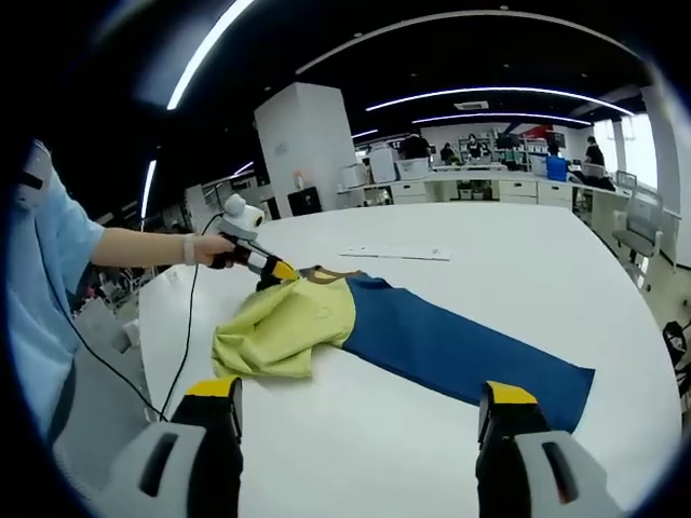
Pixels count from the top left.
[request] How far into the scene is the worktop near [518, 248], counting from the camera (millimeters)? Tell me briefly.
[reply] The worktop near [518, 248] sits about 390 millimetres away.
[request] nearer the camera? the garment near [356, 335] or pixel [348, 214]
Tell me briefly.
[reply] The garment near [356, 335] is nearer the lens.
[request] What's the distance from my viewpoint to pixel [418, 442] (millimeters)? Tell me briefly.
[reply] Estimated at 153 millimetres.
